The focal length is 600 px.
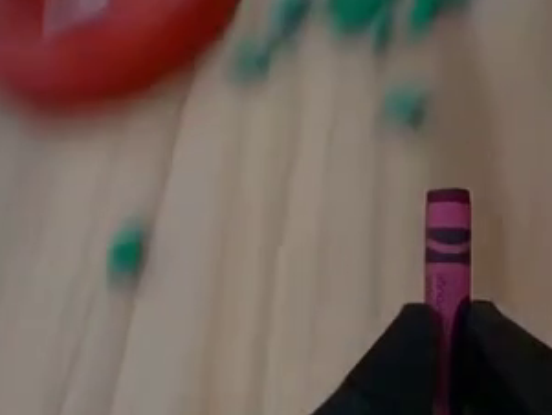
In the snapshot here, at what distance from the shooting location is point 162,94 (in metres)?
0.304

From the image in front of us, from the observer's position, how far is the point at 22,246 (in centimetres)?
28.2

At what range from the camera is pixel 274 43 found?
0.297 m

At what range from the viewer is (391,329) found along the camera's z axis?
0.088 m

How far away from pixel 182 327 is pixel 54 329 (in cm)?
5.4

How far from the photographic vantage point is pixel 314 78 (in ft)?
0.912

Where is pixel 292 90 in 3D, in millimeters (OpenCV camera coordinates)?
(9, -53, 278)

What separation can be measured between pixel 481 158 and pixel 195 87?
0.470 feet

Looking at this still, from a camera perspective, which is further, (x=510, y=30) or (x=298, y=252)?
(x=510, y=30)

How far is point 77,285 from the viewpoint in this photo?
26.1cm

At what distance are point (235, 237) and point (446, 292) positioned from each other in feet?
0.516

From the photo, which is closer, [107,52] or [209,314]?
[209,314]

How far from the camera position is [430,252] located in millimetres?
100

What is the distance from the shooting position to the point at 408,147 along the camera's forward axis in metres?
0.242

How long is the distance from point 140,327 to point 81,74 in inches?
4.89

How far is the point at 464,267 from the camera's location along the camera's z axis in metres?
0.098

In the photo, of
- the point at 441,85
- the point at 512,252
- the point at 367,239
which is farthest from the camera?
the point at 441,85

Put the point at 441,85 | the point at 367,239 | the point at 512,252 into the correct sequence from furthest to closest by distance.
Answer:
the point at 441,85 → the point at 367,239 → the point at 512,252

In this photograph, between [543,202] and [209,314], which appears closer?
[543,202]

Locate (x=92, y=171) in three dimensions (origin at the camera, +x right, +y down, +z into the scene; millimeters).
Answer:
(-80, -16, 292)

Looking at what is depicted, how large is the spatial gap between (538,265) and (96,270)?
176mm

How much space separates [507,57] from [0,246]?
0.235 m

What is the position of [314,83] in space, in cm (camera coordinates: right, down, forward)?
(1.9, -5.6, 27.6)
